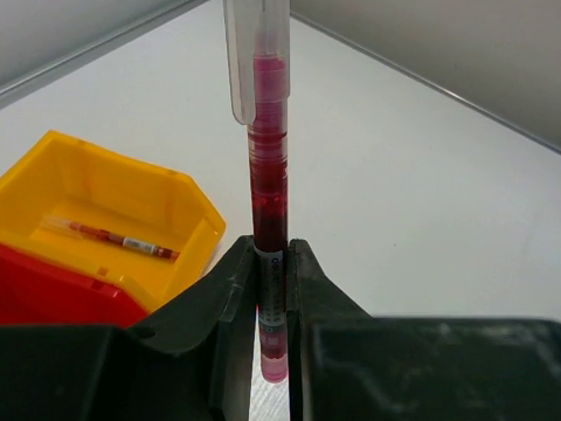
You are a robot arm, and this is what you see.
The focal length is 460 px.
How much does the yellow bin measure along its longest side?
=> approx. 182 millimetres
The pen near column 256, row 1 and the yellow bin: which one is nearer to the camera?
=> the pen
